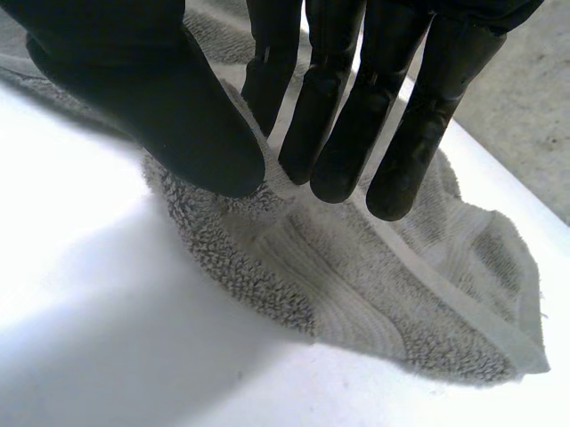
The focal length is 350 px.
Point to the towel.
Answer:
(374, 285)

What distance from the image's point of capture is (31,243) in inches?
5.71

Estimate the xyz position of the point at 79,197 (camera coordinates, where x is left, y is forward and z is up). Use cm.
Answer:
(9.5, 16.4, 0.6)

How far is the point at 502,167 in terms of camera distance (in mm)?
607

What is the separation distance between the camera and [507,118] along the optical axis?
23.63 inches

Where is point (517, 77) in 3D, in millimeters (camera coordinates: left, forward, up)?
(-394, 582, 223)

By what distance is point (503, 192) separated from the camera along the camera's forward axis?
1.728ft

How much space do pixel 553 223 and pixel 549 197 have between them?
0.054 metres

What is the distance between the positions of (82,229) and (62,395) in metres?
0.068

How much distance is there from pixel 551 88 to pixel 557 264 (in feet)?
0.944

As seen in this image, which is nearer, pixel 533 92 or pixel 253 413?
pixel 253 413

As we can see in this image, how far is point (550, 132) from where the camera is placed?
564mm

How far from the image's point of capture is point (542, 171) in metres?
0.580

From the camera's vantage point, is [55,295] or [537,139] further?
[537,139]

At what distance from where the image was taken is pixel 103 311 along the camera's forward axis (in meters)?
0.143

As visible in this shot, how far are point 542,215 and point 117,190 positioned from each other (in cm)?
62.2

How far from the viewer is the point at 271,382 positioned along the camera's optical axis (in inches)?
6.24
